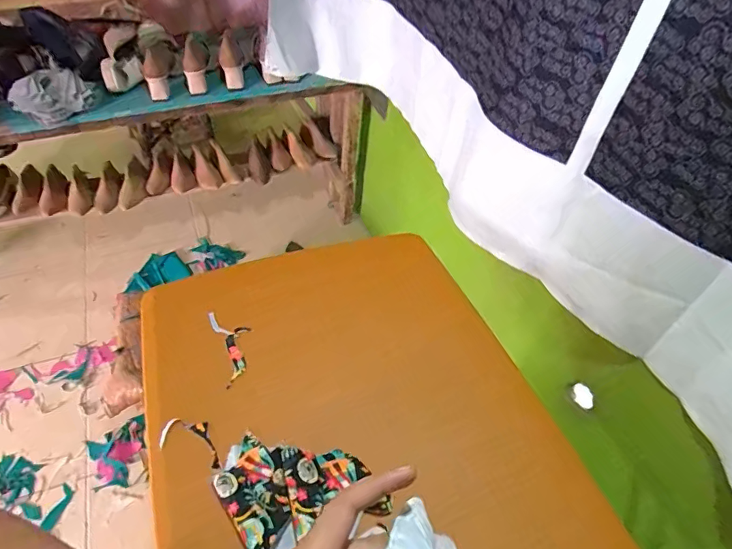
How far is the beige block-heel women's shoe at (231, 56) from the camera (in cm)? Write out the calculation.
Edge pixels: (224, 30), (240, 90)
Actual size across the view ~ 17.1 cm
Apparent size = sqrt((240 - 224)**2 + (90 - 30)**2) = 62 px
Focal length ~ 480 px
Depth = focal length * actual size / apparent size = 480 * 17.1 / 62 = 132.4 cm
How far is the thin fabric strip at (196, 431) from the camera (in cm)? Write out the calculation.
Edge pixels: (159, 440), (221, 465)
Actual size across the view ~ 8.1 cm
Apparent size = sqrt((221 - 159)**2 + (465 - 440)**2) = 67 px
Depth = focal length * actual size / apparent size = 480 * 8.1 / 67 = 58.0 cm
